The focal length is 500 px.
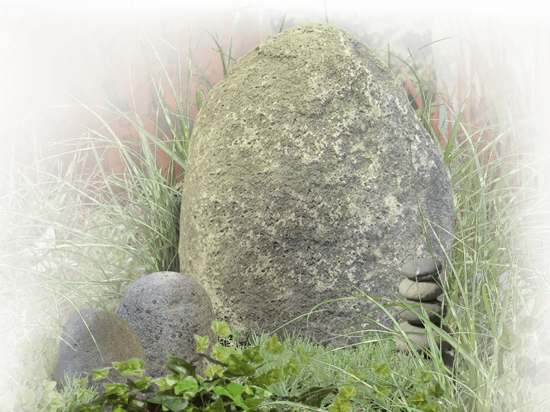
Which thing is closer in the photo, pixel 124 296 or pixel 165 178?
pixel 124 296

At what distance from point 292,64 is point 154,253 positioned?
59.3 inches

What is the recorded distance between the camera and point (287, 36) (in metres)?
2.98

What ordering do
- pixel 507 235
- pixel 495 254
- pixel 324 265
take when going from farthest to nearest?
pixel 507 235 > pixel 324 265 > pixel 495 254

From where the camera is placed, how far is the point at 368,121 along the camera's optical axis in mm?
2771

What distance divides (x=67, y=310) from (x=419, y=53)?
3.30 m

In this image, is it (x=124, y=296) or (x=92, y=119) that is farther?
(x=92, y=119)

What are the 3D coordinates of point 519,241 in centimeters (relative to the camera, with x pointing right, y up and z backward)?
(133, -19, -272)

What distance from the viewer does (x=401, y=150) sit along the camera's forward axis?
2793mm

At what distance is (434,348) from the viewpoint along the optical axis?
1911mm

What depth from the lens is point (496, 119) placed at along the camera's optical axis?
3.68 m

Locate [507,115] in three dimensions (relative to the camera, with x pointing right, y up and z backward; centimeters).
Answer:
(167, 66, -360)

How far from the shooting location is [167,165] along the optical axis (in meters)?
3.64

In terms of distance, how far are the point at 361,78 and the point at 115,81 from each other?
1.98 meters

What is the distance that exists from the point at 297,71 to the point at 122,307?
5.32 feet

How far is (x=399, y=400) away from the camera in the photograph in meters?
1.87

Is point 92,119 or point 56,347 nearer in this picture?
point 56,347

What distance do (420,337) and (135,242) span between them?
1.82m

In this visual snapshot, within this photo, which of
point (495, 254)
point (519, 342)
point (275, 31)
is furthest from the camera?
point (275, 31)

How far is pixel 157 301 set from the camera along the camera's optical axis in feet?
8.26

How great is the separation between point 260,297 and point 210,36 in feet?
6.91

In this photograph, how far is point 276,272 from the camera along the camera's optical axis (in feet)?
9.03

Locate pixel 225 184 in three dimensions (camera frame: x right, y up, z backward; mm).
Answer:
(-278, 122, -2807)
